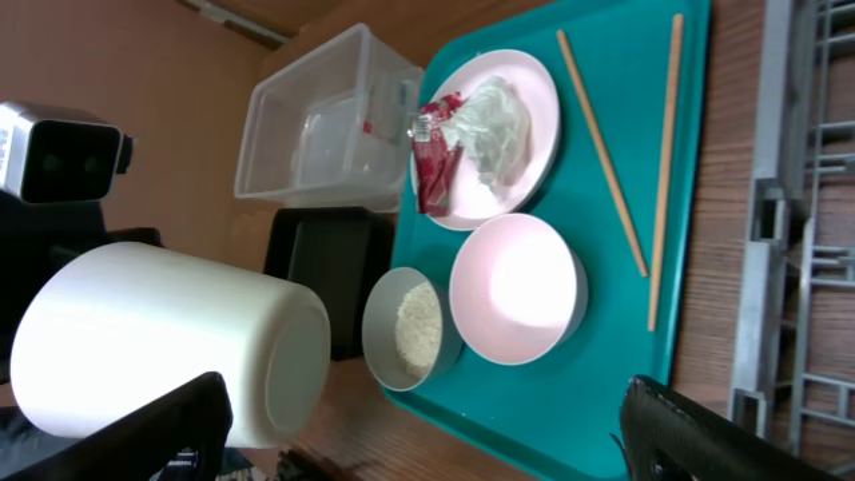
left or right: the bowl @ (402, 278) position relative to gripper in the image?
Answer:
left
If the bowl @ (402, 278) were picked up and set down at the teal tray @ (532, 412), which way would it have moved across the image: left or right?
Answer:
right
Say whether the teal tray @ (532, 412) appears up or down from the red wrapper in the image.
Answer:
down
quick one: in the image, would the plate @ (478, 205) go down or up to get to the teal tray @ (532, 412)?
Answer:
down
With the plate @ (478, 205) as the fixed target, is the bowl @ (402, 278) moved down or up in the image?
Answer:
up
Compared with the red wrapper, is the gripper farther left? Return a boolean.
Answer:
true
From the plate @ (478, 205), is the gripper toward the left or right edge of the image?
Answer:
left
